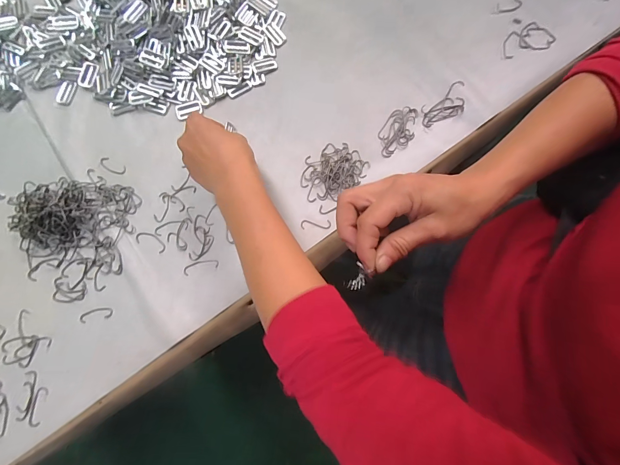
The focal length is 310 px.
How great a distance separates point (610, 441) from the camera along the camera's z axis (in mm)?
142

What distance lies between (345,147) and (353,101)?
7.1 cm

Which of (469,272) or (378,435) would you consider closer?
(378,435)

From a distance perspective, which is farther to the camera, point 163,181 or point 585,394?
point 163,181

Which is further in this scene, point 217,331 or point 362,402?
point 217,331

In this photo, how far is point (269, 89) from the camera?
417mm

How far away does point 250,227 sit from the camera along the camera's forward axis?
0.848 feet

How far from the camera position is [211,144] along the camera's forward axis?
0.295 m

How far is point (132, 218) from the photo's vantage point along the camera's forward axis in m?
0.379

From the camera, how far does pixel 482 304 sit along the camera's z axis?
1.045 ft

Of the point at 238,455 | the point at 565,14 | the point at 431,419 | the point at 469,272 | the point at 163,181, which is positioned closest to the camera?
the point at 431,419

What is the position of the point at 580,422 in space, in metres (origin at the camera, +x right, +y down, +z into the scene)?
(0.144, 0.101, 0.165)

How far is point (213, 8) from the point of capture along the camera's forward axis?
0.412 metres

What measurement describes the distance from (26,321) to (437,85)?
0.584 meters

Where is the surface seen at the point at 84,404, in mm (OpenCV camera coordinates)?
(-246, 187, 339)

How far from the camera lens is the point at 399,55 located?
429 mm

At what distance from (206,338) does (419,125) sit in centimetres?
37.2

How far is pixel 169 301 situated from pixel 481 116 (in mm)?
449

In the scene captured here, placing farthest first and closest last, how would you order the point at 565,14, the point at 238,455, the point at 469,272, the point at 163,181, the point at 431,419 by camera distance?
the point at 238,455 > the point at 565,14 > the point at 163,181 > the point at 469,272 > the point at 431,419

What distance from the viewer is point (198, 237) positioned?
1.229 ft

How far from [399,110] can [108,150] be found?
382 millimetres

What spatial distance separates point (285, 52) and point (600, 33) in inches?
17.10

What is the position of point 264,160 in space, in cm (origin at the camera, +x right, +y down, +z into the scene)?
(-5.7, -9.0, 38.9)
